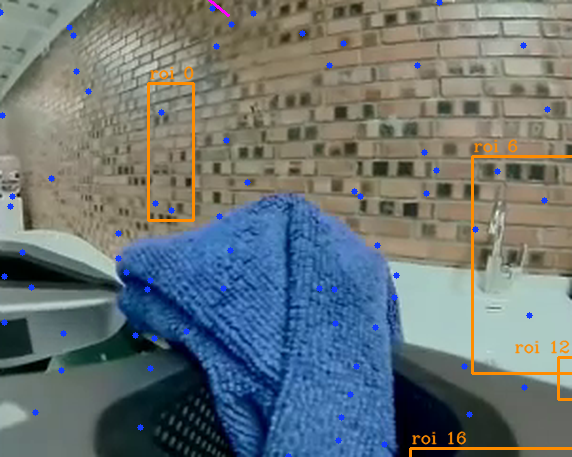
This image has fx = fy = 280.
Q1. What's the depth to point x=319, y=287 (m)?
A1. 0.08 metres

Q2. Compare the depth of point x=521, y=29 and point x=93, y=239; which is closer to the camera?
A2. point x=521, y=29

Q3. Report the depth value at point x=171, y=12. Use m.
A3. 1.22 metres

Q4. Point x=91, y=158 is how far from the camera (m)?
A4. 1.78 metres

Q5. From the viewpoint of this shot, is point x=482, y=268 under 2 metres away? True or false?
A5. true

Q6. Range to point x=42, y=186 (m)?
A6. 2.50 metres

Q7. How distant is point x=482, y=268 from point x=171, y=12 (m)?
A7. 1.79 metres

